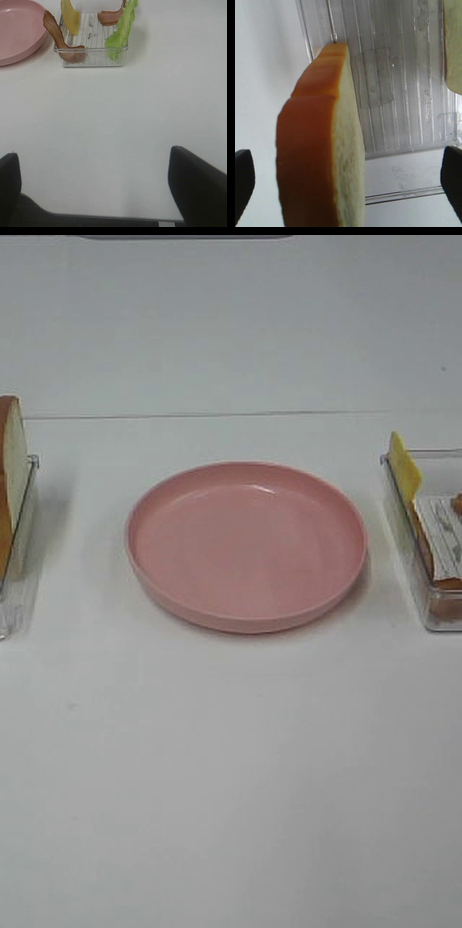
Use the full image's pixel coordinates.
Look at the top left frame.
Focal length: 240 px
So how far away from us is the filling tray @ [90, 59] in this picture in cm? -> about 42.5 cm
